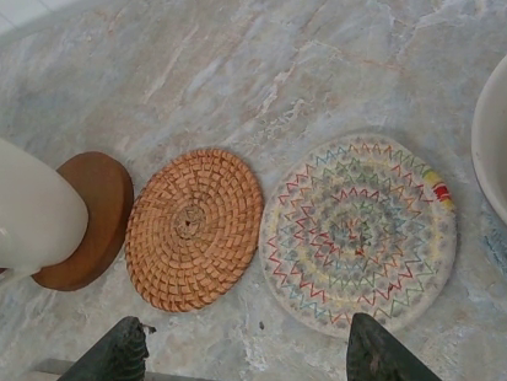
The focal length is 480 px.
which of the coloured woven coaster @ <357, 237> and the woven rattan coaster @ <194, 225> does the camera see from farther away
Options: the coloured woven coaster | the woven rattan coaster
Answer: the woven rattan coaster
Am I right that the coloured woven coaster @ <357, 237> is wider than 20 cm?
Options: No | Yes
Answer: No
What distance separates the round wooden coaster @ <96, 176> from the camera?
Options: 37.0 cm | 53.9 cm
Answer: 37.0 cm
